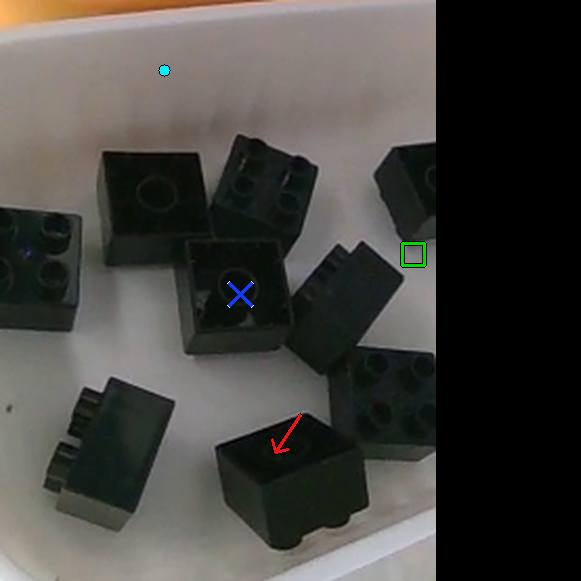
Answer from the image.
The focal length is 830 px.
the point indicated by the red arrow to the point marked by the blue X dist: 50 mm.
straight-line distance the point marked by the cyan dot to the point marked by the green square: 116 mm.
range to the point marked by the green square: 305 mm.
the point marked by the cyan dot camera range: 260 mm.
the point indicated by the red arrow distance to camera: 238 mm.
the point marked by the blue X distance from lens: 257 mm.
